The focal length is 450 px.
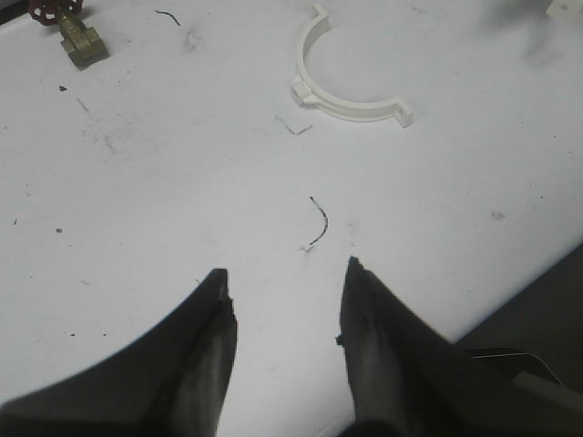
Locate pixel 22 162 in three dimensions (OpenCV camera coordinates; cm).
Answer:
(-23.4, -3.1, 39.0)

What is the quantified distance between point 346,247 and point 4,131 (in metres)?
0.322

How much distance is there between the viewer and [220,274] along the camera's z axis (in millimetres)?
117

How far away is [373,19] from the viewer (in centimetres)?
44.8

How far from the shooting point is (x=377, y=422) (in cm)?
8.1

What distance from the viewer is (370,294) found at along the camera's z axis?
10.5 cm

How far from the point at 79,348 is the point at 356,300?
286 millimetres

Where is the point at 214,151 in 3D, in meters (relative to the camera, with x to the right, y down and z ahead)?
(-0.068, -0.041, 0.390)

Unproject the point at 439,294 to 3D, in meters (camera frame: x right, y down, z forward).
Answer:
(0.109, 0.072, 0.334)

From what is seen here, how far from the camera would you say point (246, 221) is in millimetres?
362

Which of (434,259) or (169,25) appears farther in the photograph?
(169,25)

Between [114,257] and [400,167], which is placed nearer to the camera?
[114,257]

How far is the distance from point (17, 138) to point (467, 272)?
397 millimetres

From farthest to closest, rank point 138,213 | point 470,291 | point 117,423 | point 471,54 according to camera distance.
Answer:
point 471,54 → point 138,213 → point 470,291 → point 117,423

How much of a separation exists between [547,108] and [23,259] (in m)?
0.458

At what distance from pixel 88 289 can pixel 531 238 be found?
34.2 centimetres

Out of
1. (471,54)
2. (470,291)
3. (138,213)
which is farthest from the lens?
(471,54)

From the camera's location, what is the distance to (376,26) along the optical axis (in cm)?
44.4

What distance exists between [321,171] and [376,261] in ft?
0.292

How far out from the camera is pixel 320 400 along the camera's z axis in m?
0.306

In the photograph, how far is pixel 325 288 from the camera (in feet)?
1.108

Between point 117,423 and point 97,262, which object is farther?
point 97,262

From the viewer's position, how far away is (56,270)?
0.349 m
